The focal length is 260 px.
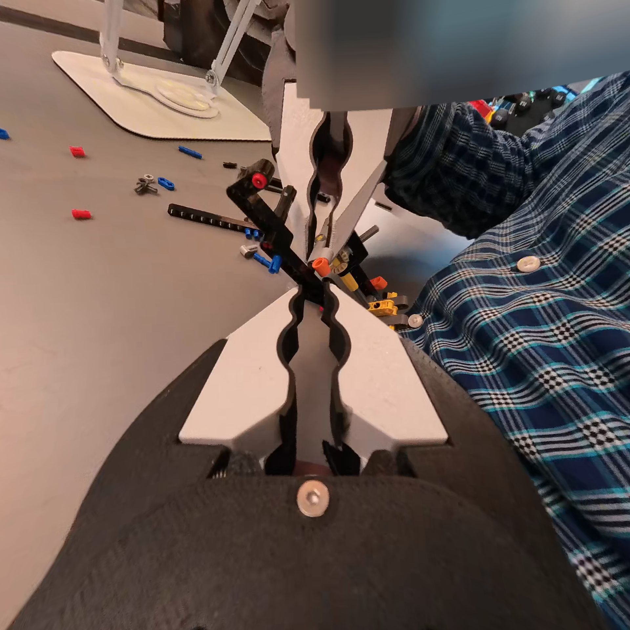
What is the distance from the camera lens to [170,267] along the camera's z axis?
19.8cm

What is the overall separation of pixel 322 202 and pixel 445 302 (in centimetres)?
21.6

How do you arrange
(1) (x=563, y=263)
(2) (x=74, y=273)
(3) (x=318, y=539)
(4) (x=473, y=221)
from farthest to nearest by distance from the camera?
(4) (x=473, y=221), (2) (x=74, y=273), (1) (x=563, y=263), (3) (x=318, y=539)

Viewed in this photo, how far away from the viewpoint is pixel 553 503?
91 millimetres

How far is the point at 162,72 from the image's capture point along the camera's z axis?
37.7 centimetres

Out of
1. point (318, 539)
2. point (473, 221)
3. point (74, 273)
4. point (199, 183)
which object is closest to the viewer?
point (318, 539)

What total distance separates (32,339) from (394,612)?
0.19m

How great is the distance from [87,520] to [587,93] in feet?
1.43

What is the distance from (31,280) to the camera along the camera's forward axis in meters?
0.15

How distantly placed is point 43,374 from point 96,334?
29 mm

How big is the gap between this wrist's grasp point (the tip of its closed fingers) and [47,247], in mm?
174

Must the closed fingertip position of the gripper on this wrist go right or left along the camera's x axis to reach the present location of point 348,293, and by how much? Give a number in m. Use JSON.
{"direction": "right", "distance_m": 0.023}

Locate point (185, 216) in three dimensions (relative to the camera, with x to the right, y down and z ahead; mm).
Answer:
(-113, -86, 232)

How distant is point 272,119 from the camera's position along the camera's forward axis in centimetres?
15.3

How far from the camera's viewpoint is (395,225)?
413 mm

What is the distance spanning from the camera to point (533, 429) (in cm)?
10.0

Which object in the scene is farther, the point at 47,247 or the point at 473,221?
the point at 473,221

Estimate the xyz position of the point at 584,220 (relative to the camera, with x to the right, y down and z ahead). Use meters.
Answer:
(0.137, -0.048, 0.134)

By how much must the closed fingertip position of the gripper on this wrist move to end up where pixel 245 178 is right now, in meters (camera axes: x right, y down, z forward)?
(-0.028, -0.040, -0.044)

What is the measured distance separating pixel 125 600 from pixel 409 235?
0.45 m

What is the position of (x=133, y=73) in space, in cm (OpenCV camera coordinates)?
(-23.2, -30.9, 33.7)

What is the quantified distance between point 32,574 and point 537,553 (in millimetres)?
160

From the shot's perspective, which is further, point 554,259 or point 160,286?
point 160,286

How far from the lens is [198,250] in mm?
219

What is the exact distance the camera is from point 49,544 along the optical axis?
102 millimetres

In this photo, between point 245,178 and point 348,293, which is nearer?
point 245,178

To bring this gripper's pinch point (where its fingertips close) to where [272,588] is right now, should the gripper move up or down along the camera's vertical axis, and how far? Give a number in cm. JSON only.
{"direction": "down", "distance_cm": 5.6}
